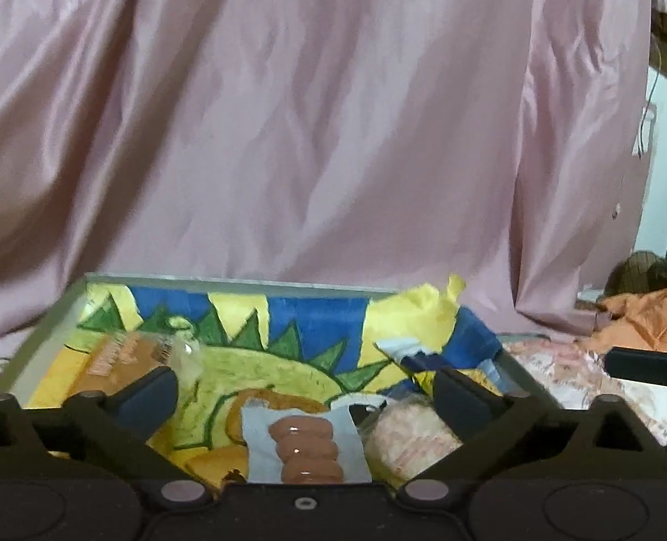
Prompt: Please determine whether the shallow box @ [45, 333] is closer to the camera than the spot at pixel [388, 512]. True or false? It may not be in the frame, in which case answer 'missing'.
Response: false

Prompt: What is the depth value of the spot at pixel [440, 142]? A rough figure will do.
Response: 470 millimetres

Prompt: Checking: how far is the orange-brown pack @ [118, 361] from my camera right now? A rough figure will do. It may not be in the frame, in which case answer 'missing'.
Response: 189 millimetres

Prompt: Pick the nearer of the big pink cloth @ [301, 83] and the spot at pixel [366, 405]. It may not be in the frame, in which case answer 'missing'.
Response: the spot at pixel [366, 405]

